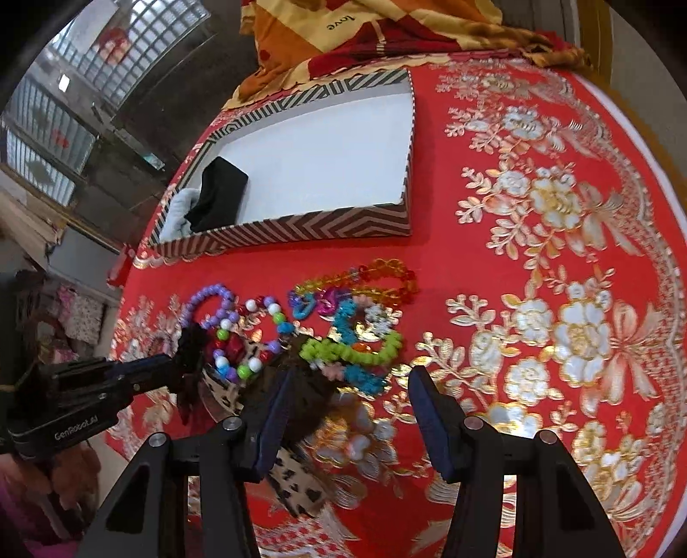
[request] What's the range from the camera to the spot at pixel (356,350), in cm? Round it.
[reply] 15 centimetres.
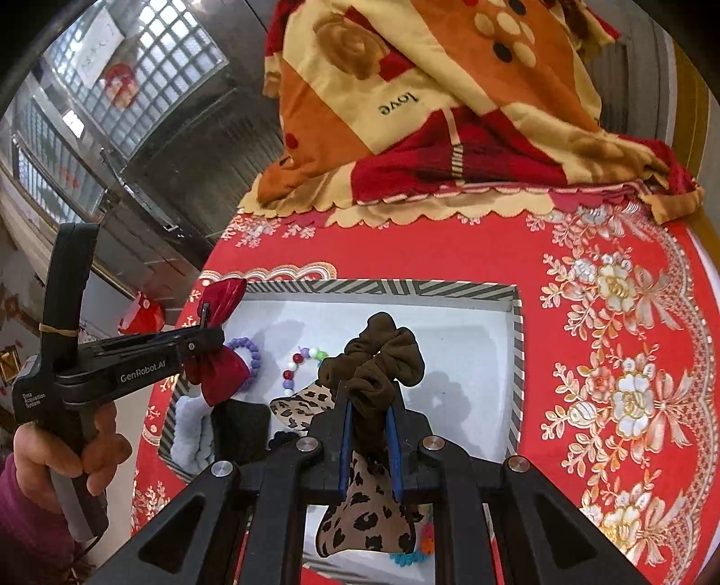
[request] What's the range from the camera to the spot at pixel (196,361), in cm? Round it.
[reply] 20 centimetres.
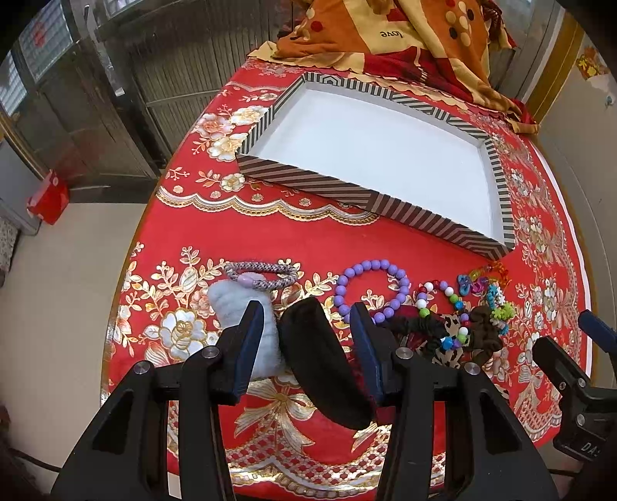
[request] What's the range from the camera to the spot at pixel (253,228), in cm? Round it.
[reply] 23 centimetres.
